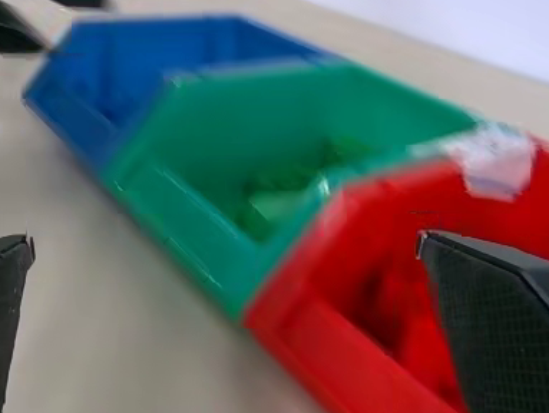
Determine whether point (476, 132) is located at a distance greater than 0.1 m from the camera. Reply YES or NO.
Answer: YES.
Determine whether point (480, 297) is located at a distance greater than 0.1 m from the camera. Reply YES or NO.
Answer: NO.
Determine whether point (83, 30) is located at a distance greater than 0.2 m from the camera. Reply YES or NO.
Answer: YES.
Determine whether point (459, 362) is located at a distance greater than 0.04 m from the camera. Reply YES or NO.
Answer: YES.
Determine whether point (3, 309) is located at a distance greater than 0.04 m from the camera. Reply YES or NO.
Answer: YES.
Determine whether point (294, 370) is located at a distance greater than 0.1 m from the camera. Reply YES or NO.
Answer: YES.
